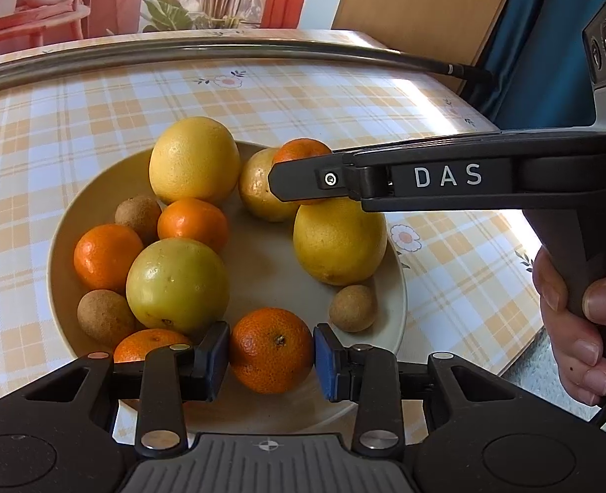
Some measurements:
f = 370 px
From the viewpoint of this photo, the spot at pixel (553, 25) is 43 centimeters away.
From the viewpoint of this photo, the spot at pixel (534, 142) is 8 centimeters away.
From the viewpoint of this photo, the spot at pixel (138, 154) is 21 centimeters away.
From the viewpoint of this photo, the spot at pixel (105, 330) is 14 centimeters away.
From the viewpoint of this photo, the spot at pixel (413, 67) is 56 centimeters away.
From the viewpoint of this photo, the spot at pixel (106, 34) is 62 centimeters away.
